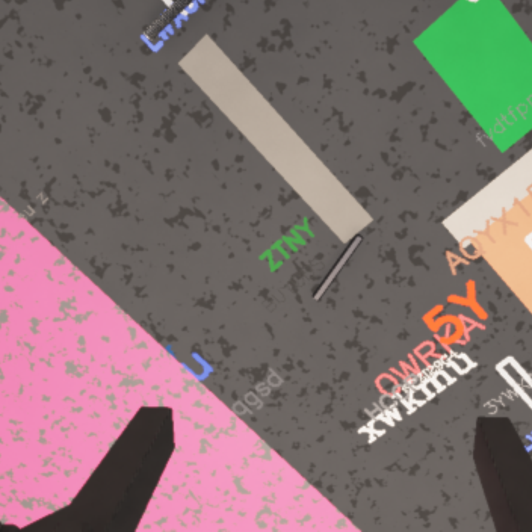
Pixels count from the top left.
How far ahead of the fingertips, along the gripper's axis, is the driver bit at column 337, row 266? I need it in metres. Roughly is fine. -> 0.11
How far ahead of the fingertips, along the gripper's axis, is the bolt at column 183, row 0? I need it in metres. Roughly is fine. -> 0.10
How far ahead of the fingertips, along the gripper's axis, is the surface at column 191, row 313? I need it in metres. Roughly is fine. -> 0.11
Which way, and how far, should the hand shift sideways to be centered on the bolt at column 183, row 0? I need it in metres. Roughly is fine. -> 0.06 to the left
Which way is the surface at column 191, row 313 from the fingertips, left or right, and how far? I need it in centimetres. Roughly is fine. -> 7 to the left
